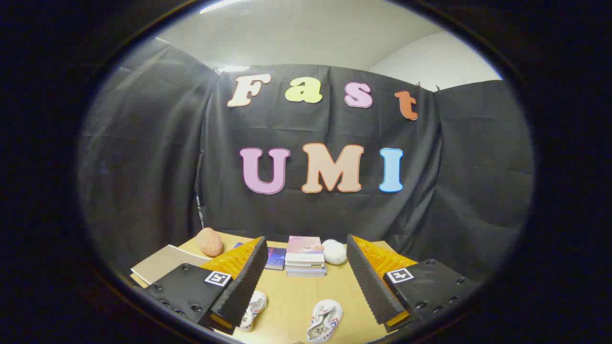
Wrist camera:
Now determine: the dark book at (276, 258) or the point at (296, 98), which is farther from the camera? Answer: The point at (296, 98) is the more distant one.
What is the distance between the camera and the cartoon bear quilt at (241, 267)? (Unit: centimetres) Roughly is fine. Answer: This image doesn't seem to have a cartoon bear quilt in it.
